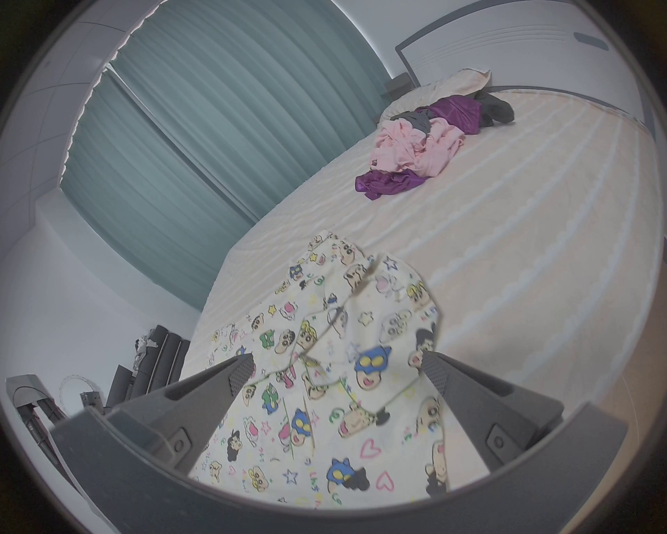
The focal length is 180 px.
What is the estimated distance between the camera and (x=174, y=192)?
1.249 meters

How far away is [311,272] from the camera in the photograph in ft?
1.295

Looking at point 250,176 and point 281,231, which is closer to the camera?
point 281,231

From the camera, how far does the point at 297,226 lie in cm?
66.7

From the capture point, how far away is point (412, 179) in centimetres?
37.2

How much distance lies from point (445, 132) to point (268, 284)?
26.55 inches

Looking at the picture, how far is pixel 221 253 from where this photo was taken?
175.3cm

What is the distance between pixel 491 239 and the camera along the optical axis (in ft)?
0.656

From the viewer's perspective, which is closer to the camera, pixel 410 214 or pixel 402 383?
pixel 402 383

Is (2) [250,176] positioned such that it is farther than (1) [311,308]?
Yes

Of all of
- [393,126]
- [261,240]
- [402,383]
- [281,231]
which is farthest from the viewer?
[261,240]

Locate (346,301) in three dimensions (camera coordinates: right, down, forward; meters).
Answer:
(0.022, 0.055, 0.284)

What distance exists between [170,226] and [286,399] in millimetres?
2077

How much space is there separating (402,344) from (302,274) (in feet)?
0.955

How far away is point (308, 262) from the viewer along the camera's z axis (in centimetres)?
42.3

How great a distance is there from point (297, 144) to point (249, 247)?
97.5 centimetres

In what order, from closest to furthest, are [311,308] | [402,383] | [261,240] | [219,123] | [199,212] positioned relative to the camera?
[402,383] → [311,308] → [261,240] → [219,123] → [199,212]

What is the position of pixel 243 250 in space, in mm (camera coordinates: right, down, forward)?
(-549, -102, 1026)

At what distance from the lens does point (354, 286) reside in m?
0.280

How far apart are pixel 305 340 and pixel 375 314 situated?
12.1 centimetres

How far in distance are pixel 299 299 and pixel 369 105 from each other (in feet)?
5.651

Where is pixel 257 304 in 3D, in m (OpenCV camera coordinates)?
(-0.220, 0.106, 0.492)

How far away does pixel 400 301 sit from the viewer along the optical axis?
9.16 inches
